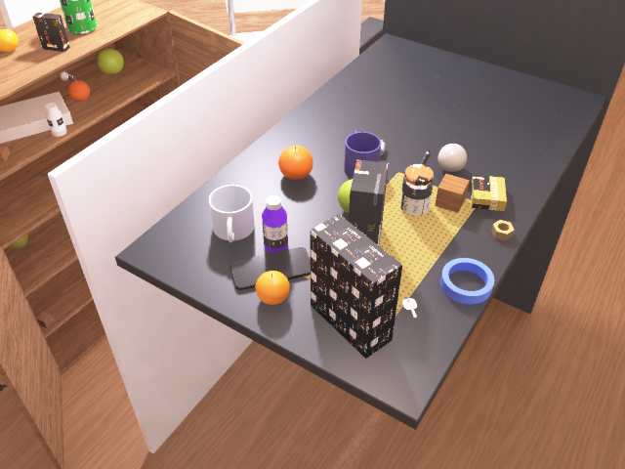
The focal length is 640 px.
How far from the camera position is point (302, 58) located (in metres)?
1.843

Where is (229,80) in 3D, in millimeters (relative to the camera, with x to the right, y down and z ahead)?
(-207, -382, 1585)

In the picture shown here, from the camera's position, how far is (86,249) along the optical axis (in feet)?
4.530

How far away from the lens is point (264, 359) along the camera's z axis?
2.249m

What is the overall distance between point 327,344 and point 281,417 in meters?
1.020

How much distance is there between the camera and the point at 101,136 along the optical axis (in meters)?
2.162

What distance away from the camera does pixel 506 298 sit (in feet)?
7.925

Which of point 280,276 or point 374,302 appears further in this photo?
point 280,276

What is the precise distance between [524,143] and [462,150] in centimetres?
22.6

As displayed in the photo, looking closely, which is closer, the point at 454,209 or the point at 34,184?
the point at 454,209

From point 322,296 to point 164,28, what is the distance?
47.77 inches

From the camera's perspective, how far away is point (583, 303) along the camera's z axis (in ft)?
7.981

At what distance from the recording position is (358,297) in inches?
41.29

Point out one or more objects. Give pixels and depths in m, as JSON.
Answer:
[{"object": "box", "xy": [488, 192], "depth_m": 1.412}, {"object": "phone", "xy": [277, 261], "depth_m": 1.290}, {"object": "jar", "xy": [417, 190], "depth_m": 1.342}]

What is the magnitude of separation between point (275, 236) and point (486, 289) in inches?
16.68

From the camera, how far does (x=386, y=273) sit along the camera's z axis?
100.6 cm

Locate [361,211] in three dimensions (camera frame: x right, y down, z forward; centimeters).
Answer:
(9.5, -4.4, 122.6)

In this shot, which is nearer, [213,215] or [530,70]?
[213,215]
